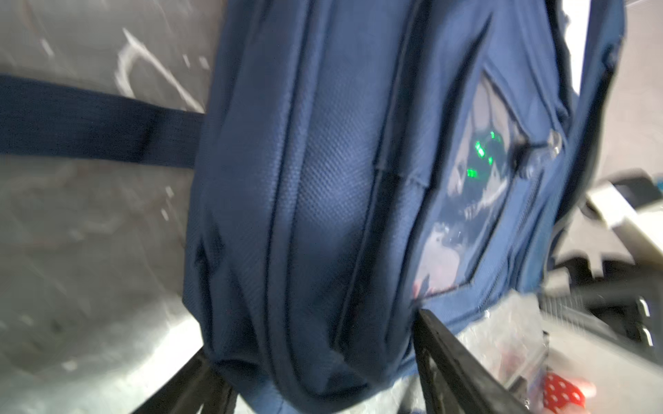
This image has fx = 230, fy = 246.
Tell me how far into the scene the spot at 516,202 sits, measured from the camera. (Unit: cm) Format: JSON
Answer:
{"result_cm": 15.3}
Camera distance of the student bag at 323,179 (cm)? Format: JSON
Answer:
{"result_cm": 6.4}
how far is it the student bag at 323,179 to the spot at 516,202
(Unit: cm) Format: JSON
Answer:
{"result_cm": 15.3}
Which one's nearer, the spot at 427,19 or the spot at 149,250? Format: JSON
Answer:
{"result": "spot at 427,19"}
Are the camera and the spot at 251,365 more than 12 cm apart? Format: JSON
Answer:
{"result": false}
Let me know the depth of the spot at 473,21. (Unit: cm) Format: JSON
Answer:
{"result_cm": 7.5}
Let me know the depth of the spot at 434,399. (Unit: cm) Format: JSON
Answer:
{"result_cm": 7.6}
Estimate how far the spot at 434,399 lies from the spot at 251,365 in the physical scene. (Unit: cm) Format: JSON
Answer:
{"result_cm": 6.0}
